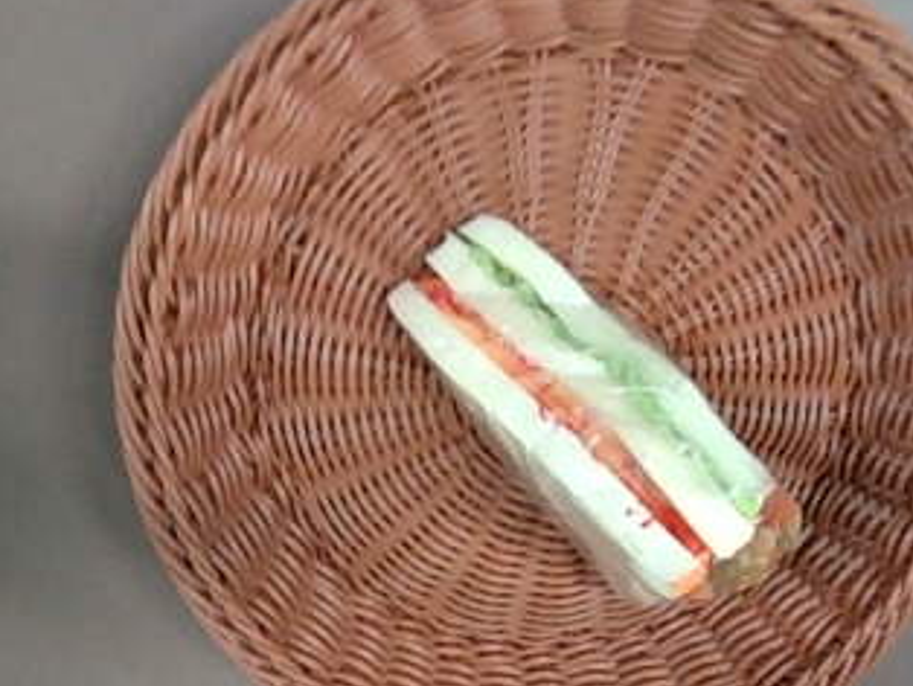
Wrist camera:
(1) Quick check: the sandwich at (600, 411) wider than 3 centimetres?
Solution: Yes.
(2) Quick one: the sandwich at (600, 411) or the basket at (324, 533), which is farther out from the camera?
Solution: The basket.
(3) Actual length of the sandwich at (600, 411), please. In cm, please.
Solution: 15.1 centimetres.
